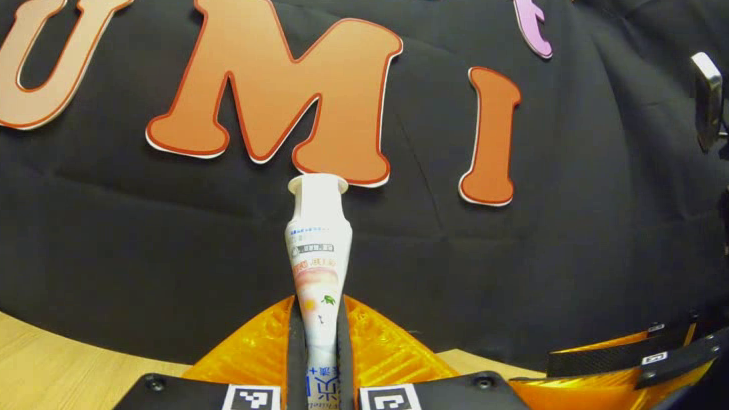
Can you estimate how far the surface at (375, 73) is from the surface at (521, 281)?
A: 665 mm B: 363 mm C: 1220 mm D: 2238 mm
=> A
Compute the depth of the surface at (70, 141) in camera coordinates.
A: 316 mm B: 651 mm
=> A
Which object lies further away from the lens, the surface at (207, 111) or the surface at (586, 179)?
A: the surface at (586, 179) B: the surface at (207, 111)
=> A
